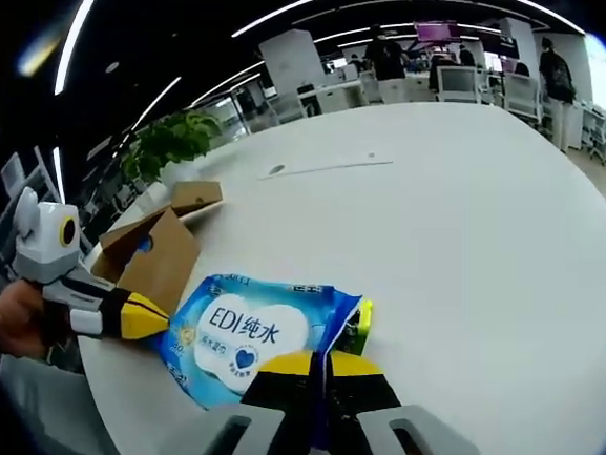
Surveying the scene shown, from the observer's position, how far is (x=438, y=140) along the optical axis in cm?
37.2

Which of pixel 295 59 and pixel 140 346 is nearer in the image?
pixel 140 346

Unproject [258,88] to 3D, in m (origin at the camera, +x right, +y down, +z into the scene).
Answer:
(-1.204, -3.648, 4.937)

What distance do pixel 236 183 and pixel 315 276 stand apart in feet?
1.300

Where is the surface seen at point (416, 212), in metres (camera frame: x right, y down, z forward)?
(0.131, -0.019, 0.234)

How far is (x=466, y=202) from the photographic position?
216 mm

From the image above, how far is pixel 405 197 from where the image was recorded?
26.2 centimetres

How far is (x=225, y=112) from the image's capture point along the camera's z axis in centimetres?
518.2

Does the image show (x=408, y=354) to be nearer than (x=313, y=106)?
Yes

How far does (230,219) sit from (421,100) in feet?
9.204

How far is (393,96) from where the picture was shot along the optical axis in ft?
7.064

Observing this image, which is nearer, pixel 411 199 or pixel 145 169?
pixel 411 199

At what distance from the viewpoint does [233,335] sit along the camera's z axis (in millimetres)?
146

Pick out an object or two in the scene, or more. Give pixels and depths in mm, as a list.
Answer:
- shoe box [153, 259]: 238 mm
- pack [248, 329]: 147 mm
- potted plant [167, 140]: 591 mm

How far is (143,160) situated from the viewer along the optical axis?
1.880 ft

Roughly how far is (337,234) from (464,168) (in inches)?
9.16

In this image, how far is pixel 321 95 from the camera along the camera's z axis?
8.822ft

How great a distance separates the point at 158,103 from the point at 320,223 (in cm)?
661.9
